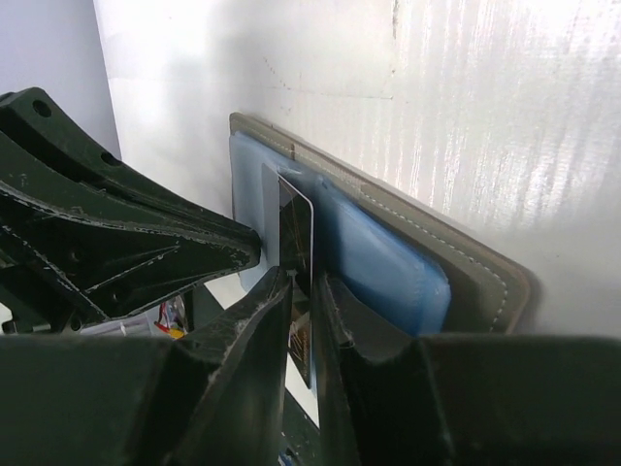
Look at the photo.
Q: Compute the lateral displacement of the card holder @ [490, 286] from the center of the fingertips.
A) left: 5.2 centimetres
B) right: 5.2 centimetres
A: B) right: 5.2 centimetres
